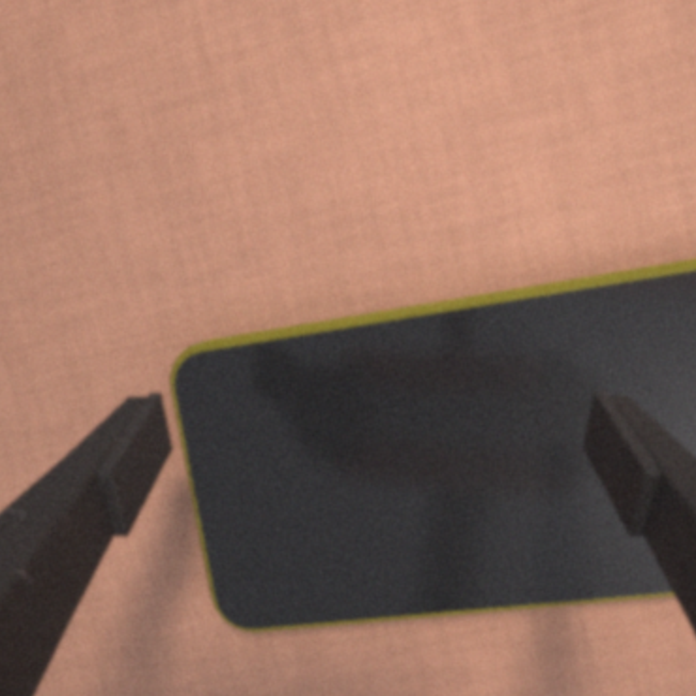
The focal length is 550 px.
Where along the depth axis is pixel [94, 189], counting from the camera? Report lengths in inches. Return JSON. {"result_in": 5.2}
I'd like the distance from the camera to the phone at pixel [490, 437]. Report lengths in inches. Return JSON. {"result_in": 4.5}
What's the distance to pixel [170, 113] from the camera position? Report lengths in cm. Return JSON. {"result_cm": 12.6}
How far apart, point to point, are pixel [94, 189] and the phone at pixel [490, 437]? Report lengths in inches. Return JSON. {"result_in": 4.3}
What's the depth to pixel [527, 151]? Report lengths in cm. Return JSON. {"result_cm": 11.3}
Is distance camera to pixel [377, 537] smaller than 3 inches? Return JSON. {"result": false}
